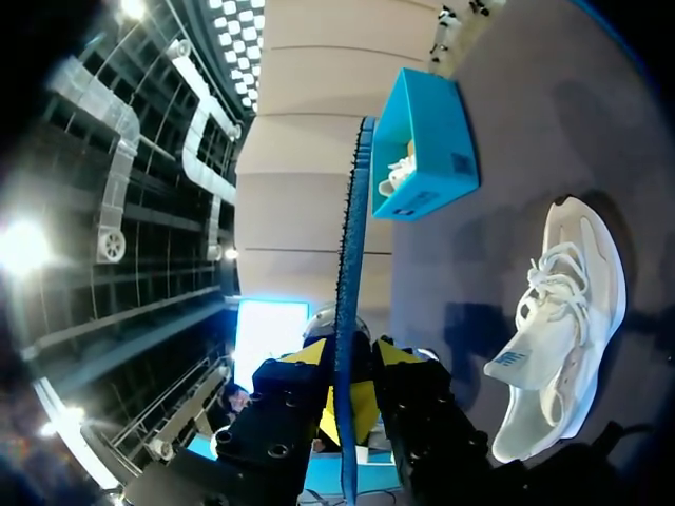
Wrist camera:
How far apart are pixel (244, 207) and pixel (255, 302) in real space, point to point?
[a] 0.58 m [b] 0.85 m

[b]

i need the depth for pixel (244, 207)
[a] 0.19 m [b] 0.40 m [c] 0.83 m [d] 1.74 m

[d]

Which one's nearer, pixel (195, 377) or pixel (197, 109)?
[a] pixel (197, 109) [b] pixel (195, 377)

[a]

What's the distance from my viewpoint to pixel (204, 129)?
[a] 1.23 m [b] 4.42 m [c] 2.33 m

[b]

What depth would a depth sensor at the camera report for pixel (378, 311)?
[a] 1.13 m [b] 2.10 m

[b]

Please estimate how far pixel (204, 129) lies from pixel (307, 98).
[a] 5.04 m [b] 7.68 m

[a]

